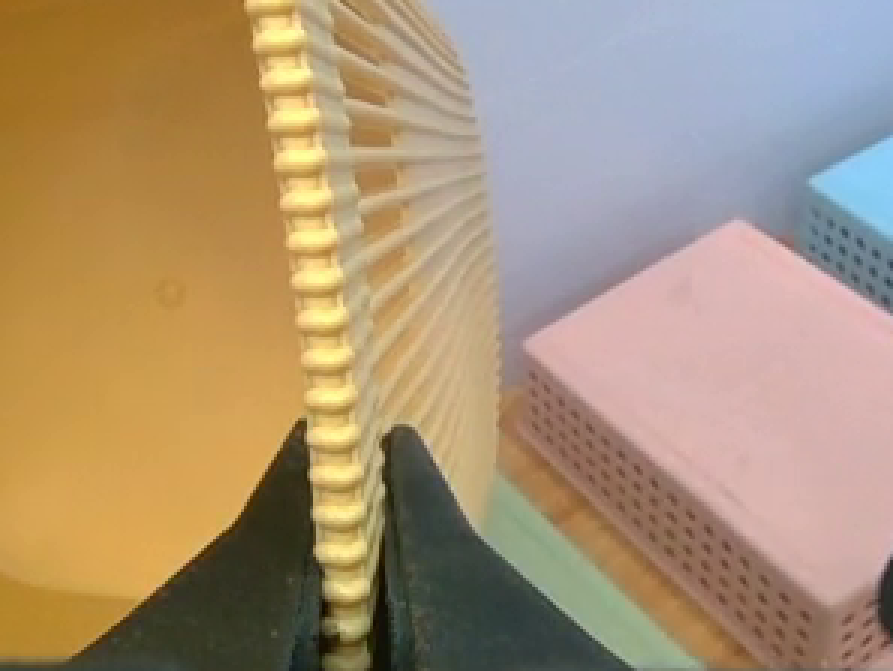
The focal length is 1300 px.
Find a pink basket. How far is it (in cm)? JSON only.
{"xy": [756, 419], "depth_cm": 76.8}
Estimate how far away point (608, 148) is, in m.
0.871
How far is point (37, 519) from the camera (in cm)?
30.0
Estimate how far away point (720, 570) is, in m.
0.741
